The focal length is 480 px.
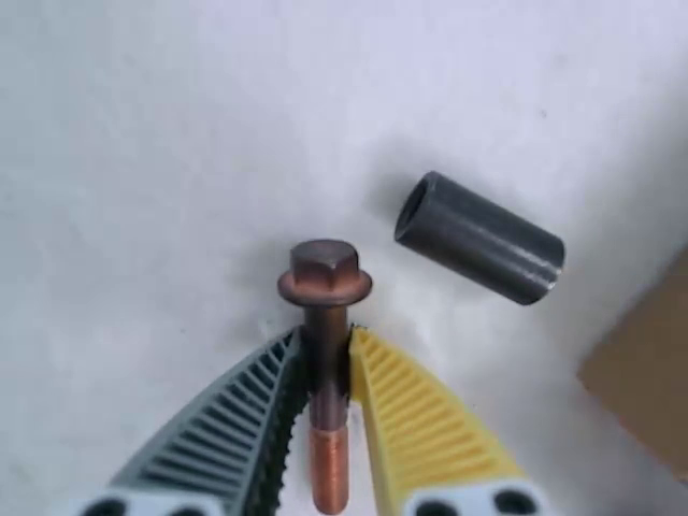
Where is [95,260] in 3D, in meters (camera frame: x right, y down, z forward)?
(-0.061, 0.000, 0.119)

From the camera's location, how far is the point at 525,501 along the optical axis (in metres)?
0.08

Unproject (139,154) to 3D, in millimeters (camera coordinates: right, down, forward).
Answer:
(-48, -25, 113)

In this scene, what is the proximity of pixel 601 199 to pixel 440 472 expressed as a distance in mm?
78

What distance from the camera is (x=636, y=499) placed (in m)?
0.14

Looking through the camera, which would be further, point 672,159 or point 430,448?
point 672,159

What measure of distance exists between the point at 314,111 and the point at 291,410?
0.07 meters

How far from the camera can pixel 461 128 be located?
0.12 meters

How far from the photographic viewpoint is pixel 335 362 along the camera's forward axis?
11.6 cm

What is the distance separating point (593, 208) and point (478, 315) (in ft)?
0.13

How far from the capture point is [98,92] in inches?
4.33

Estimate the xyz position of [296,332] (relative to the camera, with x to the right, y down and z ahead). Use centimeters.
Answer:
(-1.2, 1.8, 12.1)

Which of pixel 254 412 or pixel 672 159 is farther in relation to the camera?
pixel 672 159

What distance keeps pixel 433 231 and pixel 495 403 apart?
55 mm

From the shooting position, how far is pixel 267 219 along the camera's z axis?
118 millimetres

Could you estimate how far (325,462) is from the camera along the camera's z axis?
13.0cm

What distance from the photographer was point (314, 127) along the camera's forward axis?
114 mm

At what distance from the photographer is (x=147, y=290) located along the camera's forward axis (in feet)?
0.40

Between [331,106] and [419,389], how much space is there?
0.218ft

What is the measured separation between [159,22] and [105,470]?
0.377 ft
